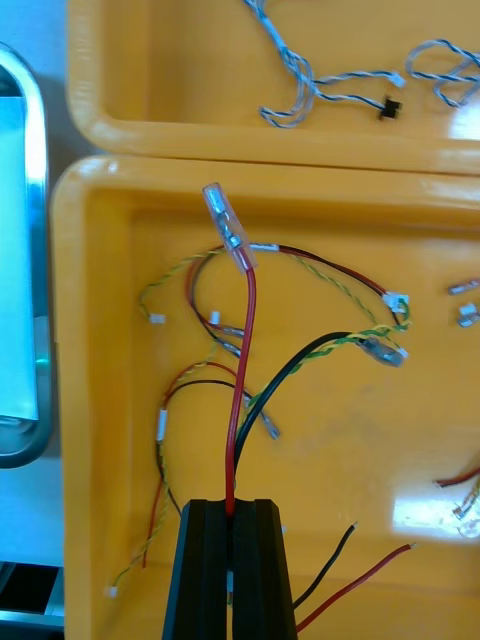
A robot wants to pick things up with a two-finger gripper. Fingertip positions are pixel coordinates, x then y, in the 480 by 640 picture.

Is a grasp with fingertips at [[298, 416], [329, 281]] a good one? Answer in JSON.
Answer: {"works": false, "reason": "slips"}

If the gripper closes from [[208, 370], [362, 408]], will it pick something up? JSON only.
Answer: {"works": true}

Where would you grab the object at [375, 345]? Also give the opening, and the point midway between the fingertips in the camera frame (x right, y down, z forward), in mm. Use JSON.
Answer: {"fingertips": [[323, 371], [331, 308]], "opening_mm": 42, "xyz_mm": [62, 13, 254]}

